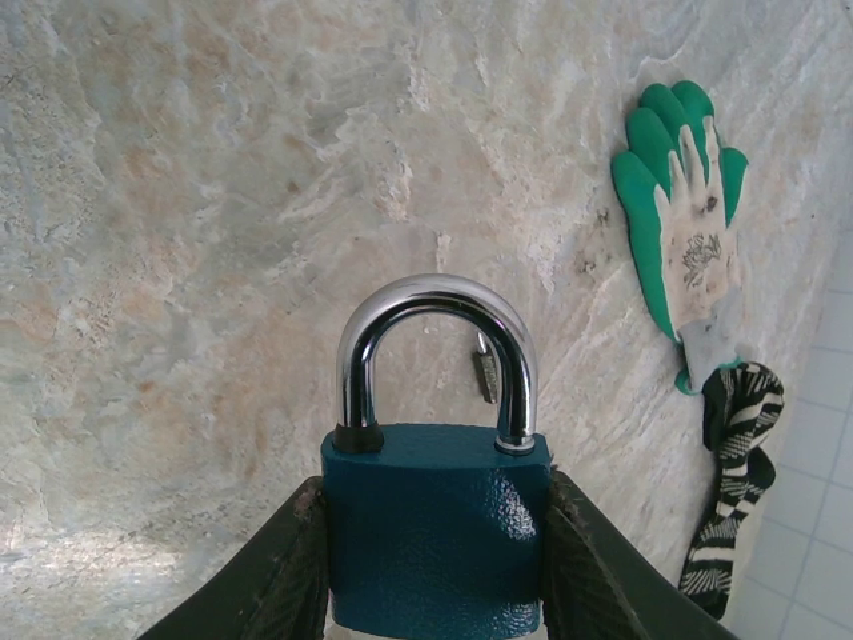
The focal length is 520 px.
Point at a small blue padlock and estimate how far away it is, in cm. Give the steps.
Position in the image: (436, 506)
Edge pixels: (323, 457), (549, 457)
Size in pixels = 549 − 323 = 226 px
Actual size ≈ 3.7 cm
Distance = focal length × actual size ÷ size in pixels = 520 × 3.7 ÷ 226 = 8.5 cm
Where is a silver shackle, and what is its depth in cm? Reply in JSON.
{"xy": [431, 292], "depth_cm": 8.2}
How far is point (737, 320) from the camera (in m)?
0.402
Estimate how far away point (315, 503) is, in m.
0.081
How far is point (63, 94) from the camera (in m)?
0.164
